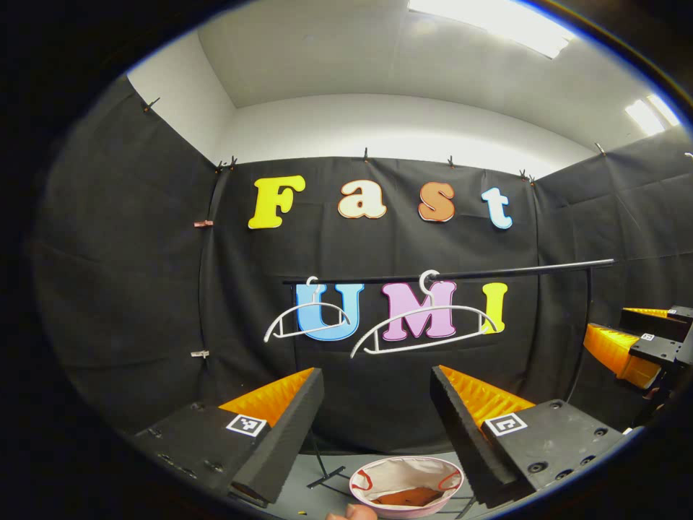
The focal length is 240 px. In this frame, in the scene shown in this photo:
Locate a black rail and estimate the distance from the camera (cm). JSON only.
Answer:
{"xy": [451, 276], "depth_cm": 46.9}

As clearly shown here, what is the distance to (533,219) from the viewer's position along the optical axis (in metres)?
1.043

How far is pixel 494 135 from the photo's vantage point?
4.588ft

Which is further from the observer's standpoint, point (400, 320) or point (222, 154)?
point (222, 154)

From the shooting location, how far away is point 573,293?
751 millimetres

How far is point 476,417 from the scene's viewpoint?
0.071 meters

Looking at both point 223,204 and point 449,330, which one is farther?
point 223,204

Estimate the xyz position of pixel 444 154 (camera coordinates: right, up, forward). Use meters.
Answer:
(0.593, 0.763, 1.222)

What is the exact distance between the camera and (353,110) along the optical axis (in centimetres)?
164.3

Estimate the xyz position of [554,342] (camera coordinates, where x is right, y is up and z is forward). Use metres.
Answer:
(1.102, -0.515, 0.788)

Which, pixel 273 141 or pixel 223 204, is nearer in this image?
pixel 223 204

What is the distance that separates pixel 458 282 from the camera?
3.264 feet

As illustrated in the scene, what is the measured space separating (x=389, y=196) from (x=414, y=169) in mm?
254

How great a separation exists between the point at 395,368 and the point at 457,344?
32.6 centimetres

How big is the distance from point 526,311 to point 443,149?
1.299 m

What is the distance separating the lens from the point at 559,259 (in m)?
0.850

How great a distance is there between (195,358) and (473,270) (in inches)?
57.78

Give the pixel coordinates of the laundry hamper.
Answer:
(407, 482)

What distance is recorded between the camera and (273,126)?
1.626 meters
